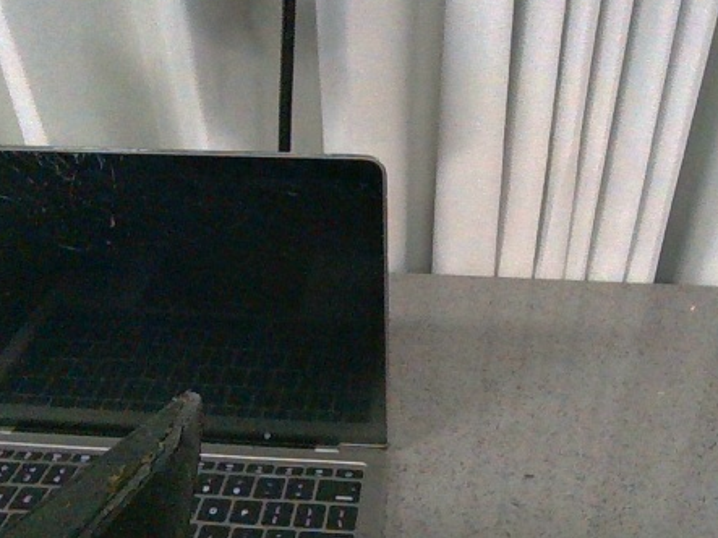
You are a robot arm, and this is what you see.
- the grey table at pixel [615, 422] depth (from camera): 45 centimeters
- 3D dist the surface at [666, 357] to the grey table at pixel [615, 422]: 10 centimeters
- the surface at [209, 222]-the surface at [15, 93] closer to camera: The surface at [209, 222]
- the surface at [435, 135]/the surface at [666, 357] farther from lens: The surface at [435, 135]
- greater camera distance (the surface at [269, 425], the surface at [226, 21]): The surface at [226, 21]
- range the surface at [269, 425] to the surface at [540, 201]: 31 centimeters
- the surface at [540, 201] depth value: 57 centimeters
- the surface at [435, 135] to the surface at [15, 93] straight line: 37 centimeters
